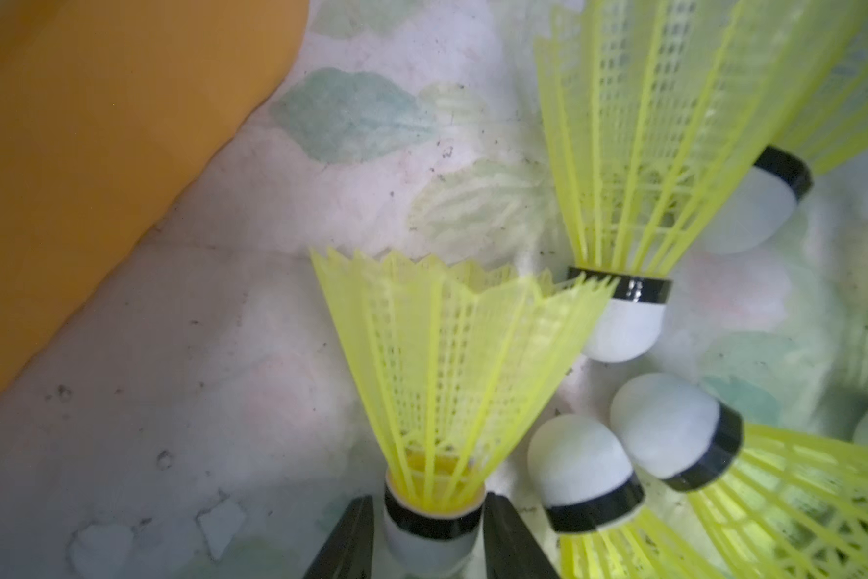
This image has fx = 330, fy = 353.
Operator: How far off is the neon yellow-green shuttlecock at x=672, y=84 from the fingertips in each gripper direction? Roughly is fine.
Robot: 55 mm right; 98 mm up; 26 mm forward.
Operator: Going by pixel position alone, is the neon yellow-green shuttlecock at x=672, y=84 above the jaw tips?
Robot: Yes.
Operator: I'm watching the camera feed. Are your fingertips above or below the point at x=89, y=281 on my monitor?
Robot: Below.
